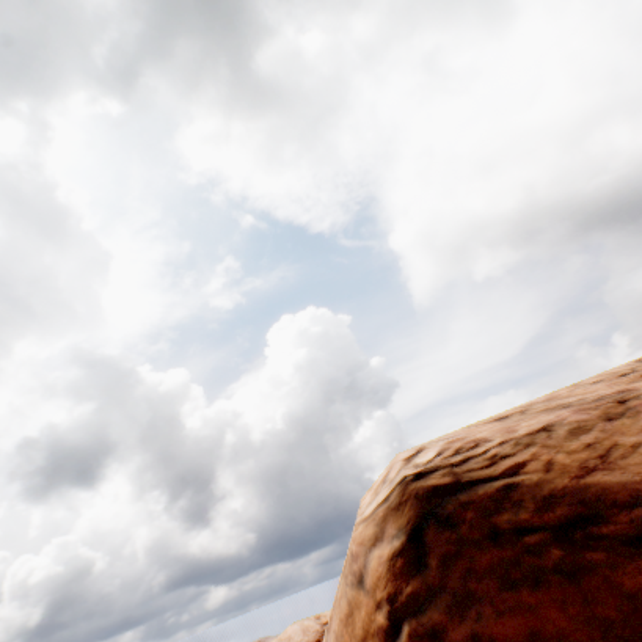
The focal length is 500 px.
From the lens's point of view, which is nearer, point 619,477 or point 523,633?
point 523,633

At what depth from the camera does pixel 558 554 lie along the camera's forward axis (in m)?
4.13

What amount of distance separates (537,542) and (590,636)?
0.73 meters

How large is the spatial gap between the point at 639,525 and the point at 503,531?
3.48 ft

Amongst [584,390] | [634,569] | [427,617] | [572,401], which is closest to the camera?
[634,569]

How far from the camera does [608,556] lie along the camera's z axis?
402 cm

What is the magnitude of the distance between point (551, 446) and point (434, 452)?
137 cm

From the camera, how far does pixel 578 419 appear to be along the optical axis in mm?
6123

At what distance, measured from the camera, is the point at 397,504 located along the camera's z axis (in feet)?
16.6

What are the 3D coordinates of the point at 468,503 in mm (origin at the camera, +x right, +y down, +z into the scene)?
(1387, 1756, 4749)

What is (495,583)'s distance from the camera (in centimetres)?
420

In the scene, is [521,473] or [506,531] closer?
[506,531]

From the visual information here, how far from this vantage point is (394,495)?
17.3ft

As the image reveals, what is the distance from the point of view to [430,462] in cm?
584

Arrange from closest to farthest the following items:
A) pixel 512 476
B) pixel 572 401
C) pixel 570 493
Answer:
pixel 570 493 < pixel 512 476 < pixel 572 401

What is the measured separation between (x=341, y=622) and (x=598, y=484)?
9.57 feet

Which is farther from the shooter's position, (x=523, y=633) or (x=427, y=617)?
(x=427, y=617)

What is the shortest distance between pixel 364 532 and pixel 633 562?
239 centimetres

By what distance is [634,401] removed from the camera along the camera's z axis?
20.9ft

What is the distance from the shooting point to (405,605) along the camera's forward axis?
4409 mm

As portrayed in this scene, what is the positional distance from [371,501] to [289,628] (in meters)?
30.6

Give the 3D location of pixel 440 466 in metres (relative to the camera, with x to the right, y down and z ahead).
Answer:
(1.30, 1.64, 5.52)

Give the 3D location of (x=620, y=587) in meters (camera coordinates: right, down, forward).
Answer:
(2.26, 2.04, 3.81)
